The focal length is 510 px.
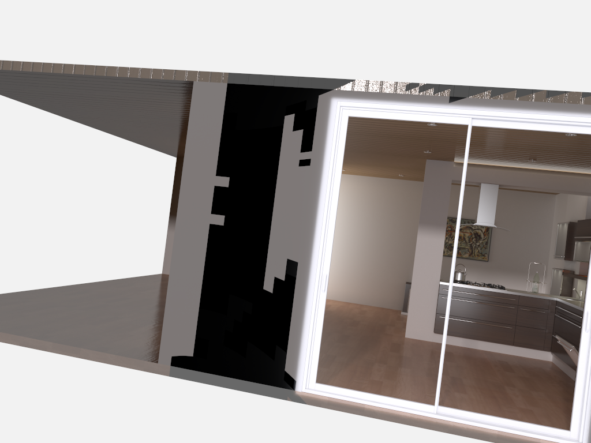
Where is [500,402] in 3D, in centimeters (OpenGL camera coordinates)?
(199, -175, -496)

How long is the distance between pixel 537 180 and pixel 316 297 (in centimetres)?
452

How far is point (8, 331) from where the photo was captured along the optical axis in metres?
5.29

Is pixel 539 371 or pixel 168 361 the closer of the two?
pixel 168 361

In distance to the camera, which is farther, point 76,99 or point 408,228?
point 408,228

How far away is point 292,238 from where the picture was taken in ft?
15.1

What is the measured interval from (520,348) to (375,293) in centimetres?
374

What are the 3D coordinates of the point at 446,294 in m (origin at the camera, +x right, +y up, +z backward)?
(2.21, -1.07, -7.51)

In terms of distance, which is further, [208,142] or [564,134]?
[564,134]

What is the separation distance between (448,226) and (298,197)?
6.60 metres

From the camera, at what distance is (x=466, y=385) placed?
5409 millimetres

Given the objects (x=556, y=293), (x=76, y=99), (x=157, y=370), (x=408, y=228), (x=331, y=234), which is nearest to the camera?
(x=331, y=234)

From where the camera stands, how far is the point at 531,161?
6.79 meters

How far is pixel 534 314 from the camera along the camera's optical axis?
723cm

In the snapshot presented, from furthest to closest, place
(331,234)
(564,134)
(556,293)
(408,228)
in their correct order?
(408,228), (556,293), (564,134), (331,234)

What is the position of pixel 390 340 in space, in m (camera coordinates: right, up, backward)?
(1.36, -1.70, -7.35)

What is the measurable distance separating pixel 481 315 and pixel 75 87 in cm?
611

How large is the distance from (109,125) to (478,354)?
659cm

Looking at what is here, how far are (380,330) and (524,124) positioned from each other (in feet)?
15.0

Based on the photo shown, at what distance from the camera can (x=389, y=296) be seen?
10650 millimetres

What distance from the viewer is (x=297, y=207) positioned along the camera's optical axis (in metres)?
4.60

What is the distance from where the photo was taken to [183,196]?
485cm

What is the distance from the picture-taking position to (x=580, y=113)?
4.11 meters
